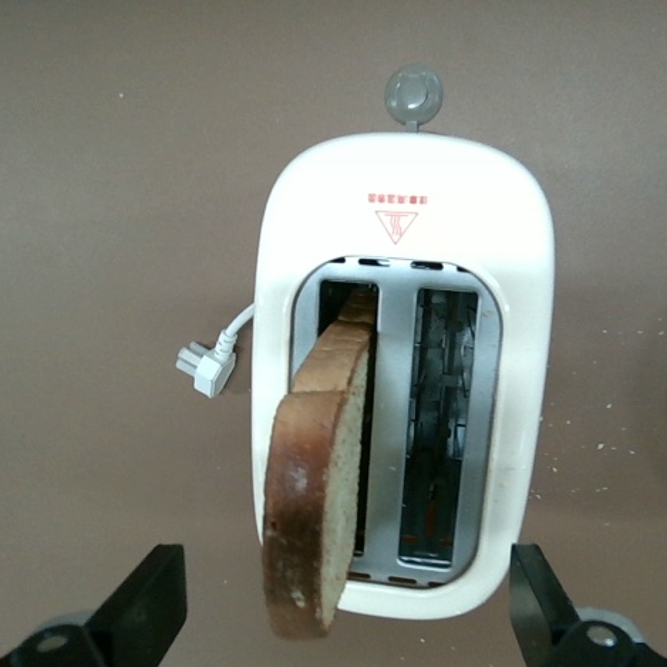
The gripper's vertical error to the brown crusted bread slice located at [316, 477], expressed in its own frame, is 2.2 centimeters up.
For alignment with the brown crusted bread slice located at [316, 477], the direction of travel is left.
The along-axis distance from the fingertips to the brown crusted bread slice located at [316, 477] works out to 0.6 centimeters.
